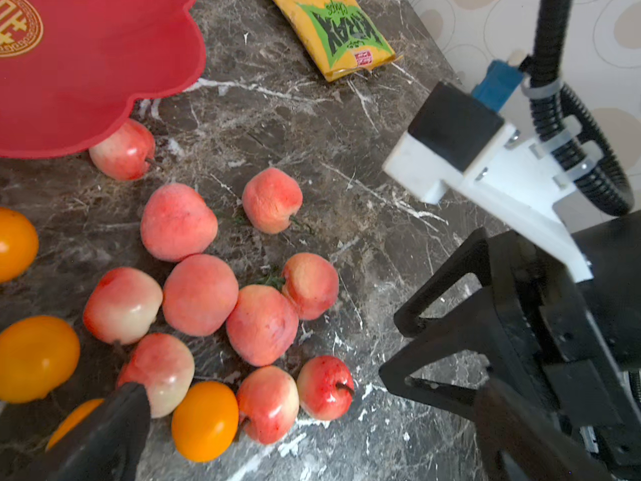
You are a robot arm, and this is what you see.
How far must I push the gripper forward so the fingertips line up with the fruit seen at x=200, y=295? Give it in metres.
about 0.076 metres

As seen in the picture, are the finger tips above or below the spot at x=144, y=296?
below

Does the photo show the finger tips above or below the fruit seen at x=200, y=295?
below

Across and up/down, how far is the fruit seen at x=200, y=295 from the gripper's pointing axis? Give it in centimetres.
left by 5.7 centimetres / down by 2.9 centimetres

